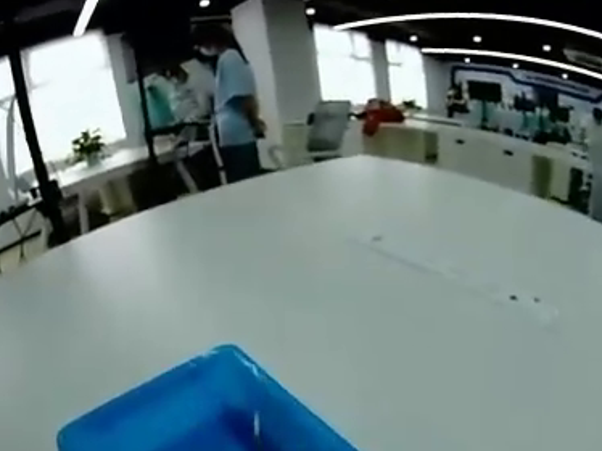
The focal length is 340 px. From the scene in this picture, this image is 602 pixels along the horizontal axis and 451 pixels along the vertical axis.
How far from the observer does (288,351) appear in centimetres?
25.8

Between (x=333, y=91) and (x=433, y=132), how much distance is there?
2816 millimetres

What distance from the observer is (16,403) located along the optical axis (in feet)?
0.626

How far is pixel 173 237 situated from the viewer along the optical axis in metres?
0.518

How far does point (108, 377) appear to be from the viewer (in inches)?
9.04

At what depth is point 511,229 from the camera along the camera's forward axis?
50.4 cm

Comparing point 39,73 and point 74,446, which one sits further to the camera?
point 39,73

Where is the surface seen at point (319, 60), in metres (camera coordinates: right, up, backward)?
(0.340, 2.489, -4.663)

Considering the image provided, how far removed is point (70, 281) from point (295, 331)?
0.355 m

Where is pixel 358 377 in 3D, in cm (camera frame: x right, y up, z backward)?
(4.4, -10.9, -22.9)

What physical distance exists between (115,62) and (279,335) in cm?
445.7

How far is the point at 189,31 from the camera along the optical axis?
1498mm

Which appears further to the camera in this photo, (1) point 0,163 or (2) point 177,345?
(1) point 0,163

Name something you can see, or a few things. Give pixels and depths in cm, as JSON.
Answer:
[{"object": "container", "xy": [153, 432], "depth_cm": 15.8}]

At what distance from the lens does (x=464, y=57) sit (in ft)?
18.324

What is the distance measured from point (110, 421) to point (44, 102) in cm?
431.4

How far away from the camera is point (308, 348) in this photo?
0.856 feet

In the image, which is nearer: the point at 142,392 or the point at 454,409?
the point at 142,392
